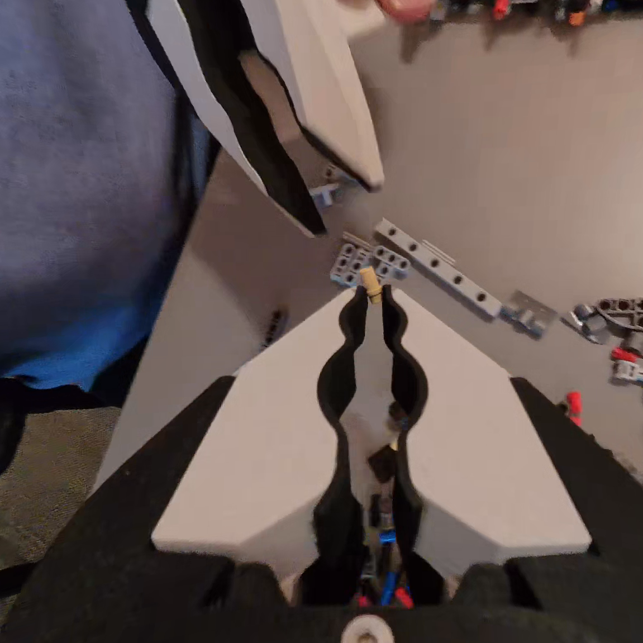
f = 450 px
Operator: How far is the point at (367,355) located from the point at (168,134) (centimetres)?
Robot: about 23.3 centimetres
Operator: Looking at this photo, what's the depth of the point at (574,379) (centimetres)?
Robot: about 20.8 centimetres
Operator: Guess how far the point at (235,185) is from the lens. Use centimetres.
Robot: about 32.2 centimetres
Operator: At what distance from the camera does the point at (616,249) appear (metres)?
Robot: about 0.210 metres
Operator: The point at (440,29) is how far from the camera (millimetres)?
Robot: about 277 millimetres
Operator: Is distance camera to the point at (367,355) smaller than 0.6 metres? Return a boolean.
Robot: true
